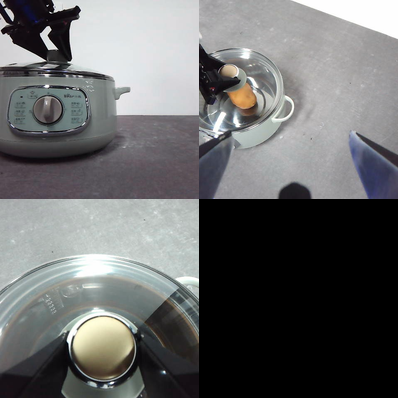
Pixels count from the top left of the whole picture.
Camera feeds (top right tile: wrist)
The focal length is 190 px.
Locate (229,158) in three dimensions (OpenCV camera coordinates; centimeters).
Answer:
(-4.1, 3.5, 10.9)

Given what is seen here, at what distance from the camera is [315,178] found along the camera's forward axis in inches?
19.15

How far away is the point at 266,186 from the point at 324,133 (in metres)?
0.21

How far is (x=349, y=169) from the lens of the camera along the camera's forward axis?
501mm

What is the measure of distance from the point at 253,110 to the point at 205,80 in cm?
18.2

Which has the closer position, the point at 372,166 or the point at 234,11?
the point at 372,166

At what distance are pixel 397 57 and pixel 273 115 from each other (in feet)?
1.73

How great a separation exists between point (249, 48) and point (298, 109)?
309 mm

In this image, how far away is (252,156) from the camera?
505 millimetres

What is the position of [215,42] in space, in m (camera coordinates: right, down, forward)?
(-0.312, -0.214, 0.697)

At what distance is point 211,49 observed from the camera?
67.8 cm

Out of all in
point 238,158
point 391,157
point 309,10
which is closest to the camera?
point 391,157

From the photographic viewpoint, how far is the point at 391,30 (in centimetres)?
73.5

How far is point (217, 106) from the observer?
0.53 metres

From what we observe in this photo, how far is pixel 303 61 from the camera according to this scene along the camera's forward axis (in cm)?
67.2

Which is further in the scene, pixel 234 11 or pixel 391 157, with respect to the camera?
pixel 234 11

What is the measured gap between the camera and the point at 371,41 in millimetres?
729

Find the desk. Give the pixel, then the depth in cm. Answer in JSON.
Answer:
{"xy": [355, 83], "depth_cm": 63.4}
